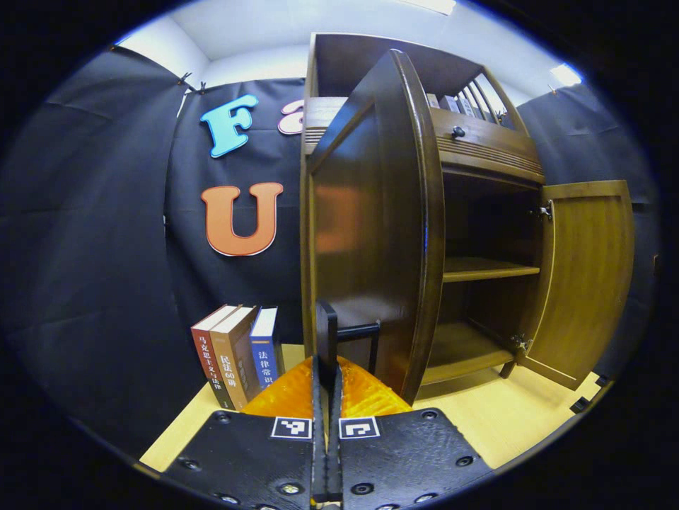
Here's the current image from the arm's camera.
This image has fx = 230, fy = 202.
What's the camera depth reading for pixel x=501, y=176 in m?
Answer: 0.344
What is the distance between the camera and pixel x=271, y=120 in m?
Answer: 0.741
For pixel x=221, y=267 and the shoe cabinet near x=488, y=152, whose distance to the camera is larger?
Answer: pixel x=221, y=267
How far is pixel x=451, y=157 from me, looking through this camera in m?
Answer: 0.328
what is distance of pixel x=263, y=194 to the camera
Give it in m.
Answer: 0.755
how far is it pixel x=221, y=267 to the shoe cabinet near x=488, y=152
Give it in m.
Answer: 0.886
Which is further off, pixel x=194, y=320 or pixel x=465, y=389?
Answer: pixel x=194, y=320
